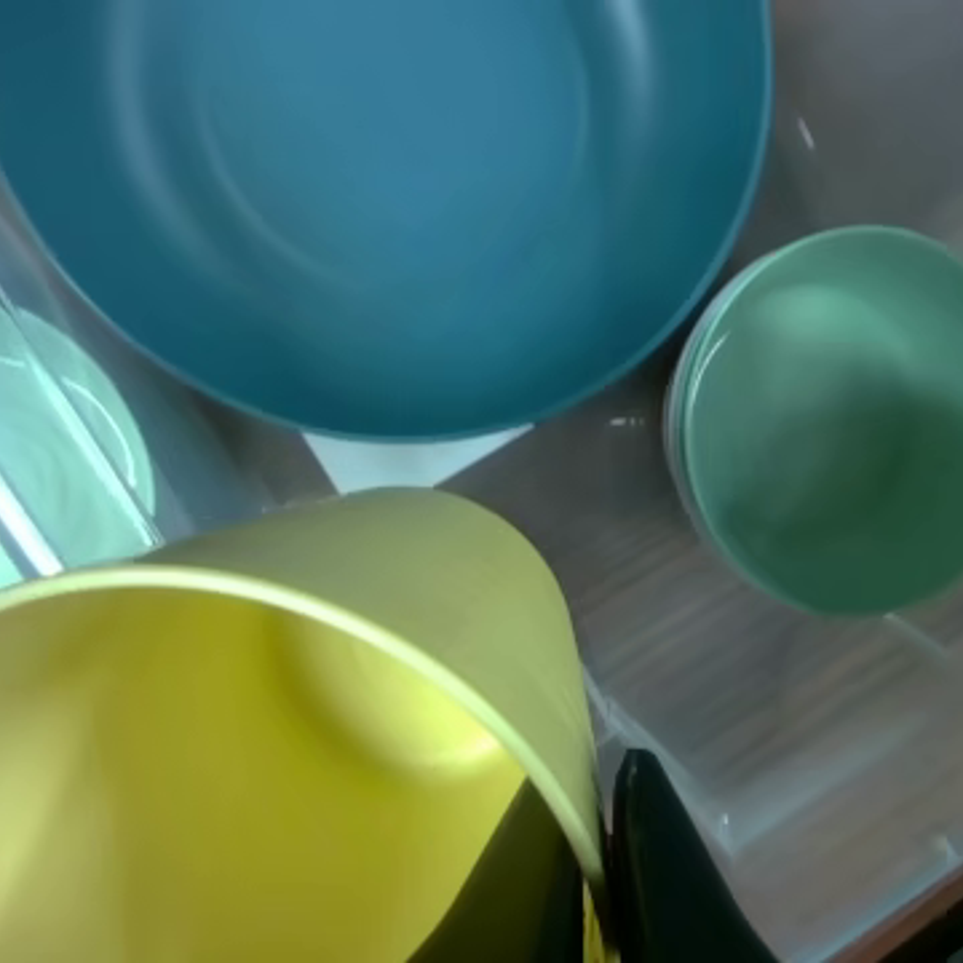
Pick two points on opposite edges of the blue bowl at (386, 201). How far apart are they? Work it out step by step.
Actual size ≈ 19.6 cm
Opposite edges: (30, 219), (742, 219)
Size in the image = 742 − 30 = 712 px
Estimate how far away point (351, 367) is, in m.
0.265
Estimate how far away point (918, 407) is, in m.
0.311
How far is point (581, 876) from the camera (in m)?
0.076
